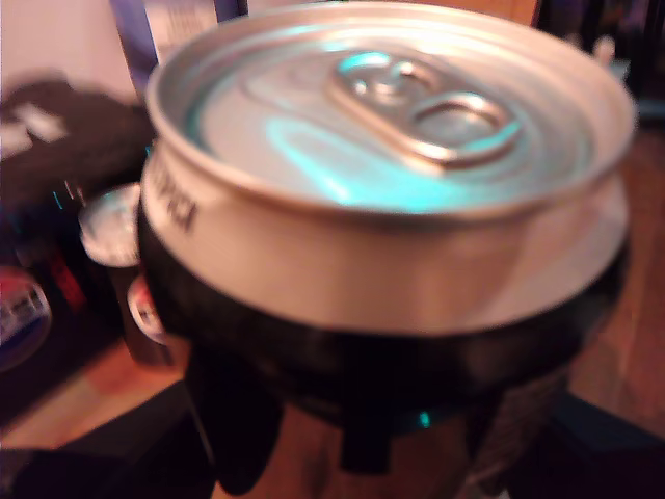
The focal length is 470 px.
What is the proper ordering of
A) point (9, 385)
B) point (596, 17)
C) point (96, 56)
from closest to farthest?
point (9, 385) → point (96, 56) → point (596, 17)

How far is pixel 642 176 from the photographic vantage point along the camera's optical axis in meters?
0.52

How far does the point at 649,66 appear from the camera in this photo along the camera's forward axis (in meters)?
2.50

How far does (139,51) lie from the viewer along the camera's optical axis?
0.52m

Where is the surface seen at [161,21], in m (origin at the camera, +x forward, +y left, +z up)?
(0.491, 0.185, 0.243)

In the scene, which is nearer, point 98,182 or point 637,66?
point 98,182

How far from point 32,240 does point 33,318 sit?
1.95 inches

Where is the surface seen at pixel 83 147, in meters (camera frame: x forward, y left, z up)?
(0.348, 0.188, 0.079)

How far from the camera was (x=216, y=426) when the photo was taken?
0.05 m

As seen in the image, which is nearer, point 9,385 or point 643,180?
point 9,385

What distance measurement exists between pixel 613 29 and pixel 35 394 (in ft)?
9.45

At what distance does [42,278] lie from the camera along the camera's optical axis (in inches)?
11.41

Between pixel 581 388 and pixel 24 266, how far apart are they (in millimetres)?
358

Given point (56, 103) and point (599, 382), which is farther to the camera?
point (56, 103)

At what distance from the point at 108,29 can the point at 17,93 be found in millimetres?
161

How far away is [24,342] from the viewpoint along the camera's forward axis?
0.956 ft

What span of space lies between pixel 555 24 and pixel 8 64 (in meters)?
2.68

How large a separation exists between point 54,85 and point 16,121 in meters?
0.08

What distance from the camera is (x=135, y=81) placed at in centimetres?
55.4

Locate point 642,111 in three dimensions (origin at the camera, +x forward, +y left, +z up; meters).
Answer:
(2.355, -1.513, 0.716)

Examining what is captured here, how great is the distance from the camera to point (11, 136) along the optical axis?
1.192ft

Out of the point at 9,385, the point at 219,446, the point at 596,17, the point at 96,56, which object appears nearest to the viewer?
the point at 219,446

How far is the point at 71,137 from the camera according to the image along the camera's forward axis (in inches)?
14.15
